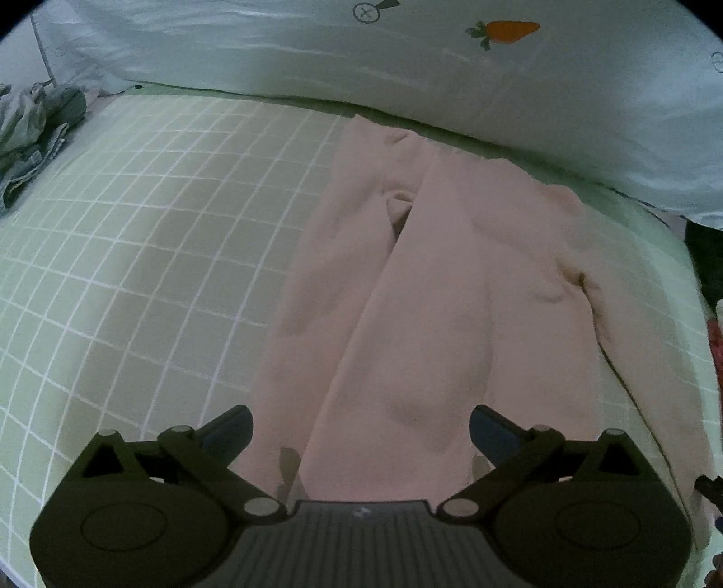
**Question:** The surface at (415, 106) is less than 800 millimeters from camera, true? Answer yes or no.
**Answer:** Yes.

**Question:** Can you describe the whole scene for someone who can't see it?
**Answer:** A pale pink garment is laid out with some folds on a light green sheet with a pattern of white lines. Behind it is a pale fabric with a carrot picture on it, and a crumpled greyish cloth sits at the left edge. The dark jaws of a gripper reach in from the bottom.

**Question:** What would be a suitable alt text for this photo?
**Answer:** A pale pink garment lies spread out on a green checked sheet, with a dark gripper in the foreground.

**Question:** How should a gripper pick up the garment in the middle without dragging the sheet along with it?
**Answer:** Pinch only the garment's fabric, then lift gently.

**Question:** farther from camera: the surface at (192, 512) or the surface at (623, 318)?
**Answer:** The surface at (623, 318).

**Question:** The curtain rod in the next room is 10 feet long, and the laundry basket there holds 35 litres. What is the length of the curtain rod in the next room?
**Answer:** The curtain rod in the next room is 10 feet long.

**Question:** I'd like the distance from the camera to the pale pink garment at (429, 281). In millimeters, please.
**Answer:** 250 millimeters.

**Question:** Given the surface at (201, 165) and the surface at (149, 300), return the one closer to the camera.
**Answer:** The surface at (149, 300).

